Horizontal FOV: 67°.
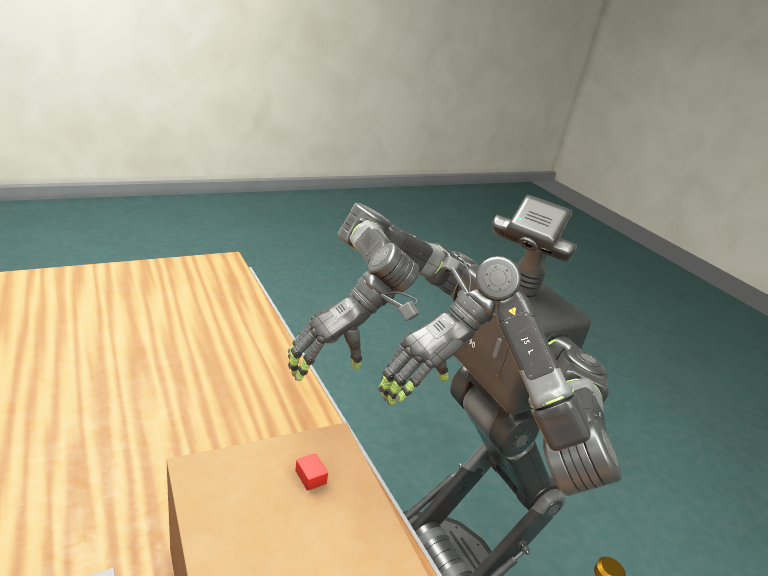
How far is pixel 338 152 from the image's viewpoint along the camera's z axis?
17.517 ft

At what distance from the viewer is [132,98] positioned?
4.308 meters

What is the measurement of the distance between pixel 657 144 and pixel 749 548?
4.124m

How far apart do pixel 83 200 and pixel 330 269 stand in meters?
1.997

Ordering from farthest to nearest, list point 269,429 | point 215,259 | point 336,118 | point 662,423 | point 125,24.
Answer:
point 336,118
point 125,24
point 662,423
point 215,259
point 269,429

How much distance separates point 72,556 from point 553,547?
6.033 ft

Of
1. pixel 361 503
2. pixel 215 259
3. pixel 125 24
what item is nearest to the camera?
pixel 361 503

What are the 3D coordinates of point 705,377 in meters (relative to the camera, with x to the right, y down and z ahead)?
(1.998, 0.556, 3.595)

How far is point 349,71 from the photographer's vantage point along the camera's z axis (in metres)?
4.992

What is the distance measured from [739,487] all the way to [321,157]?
401.0 cm

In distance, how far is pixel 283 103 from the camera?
191.47 inches

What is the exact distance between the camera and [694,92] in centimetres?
520.4

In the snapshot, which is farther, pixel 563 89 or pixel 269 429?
pixel 563 89

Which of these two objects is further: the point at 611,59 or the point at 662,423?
the point at 611,59

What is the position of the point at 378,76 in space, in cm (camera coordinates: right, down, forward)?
(-4.9, -188.0, 514.1)

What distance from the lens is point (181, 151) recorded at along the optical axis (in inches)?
183.92

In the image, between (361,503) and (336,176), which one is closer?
(361,503)

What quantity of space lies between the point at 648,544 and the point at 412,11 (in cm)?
438.7

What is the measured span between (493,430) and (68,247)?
332.8 centimetres

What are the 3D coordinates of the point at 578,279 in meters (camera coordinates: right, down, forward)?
(1.523, -0.067, 4.530)

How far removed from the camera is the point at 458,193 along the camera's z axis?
5.831 m

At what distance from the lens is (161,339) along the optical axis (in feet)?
5.719

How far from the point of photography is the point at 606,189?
20.201 ft
